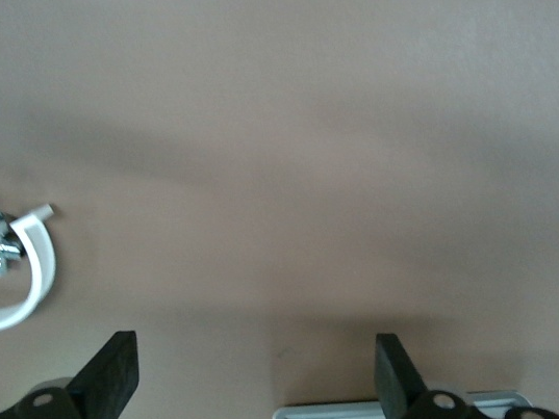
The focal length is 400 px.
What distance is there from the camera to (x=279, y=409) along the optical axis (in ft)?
1.517

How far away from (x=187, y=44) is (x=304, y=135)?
115 mm

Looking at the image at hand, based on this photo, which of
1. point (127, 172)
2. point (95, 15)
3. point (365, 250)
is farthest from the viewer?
point (365, 250)

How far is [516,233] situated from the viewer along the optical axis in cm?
37.2

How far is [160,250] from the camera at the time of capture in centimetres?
37.8

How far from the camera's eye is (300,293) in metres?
0.399

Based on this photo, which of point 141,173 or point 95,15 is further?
point 141,173

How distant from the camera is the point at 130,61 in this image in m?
0.308

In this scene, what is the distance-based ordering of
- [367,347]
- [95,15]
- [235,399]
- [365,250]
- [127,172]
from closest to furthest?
[95,15] → [127,172] → [365,250] → [367,347] → [235,399]

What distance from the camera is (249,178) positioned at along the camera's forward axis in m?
0.348

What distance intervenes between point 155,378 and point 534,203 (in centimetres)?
42.3

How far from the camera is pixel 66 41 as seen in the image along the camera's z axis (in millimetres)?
302

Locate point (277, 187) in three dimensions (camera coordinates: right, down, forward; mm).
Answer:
(-2, -19, 352)

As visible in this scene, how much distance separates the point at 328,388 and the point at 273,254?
0.610ft

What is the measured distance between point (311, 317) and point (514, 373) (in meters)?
0.244

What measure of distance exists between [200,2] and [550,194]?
336mm

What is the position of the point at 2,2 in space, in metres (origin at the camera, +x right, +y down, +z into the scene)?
(-0.202, -0.152, 0.291)

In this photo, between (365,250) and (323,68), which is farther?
(365,250)

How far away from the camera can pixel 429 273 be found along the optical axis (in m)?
0.390

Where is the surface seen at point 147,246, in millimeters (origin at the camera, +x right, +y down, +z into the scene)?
(-123, 35, 377)

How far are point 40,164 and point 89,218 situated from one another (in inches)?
2.40

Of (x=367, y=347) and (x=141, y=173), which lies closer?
(x=141, y=173)

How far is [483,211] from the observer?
362 millimetres
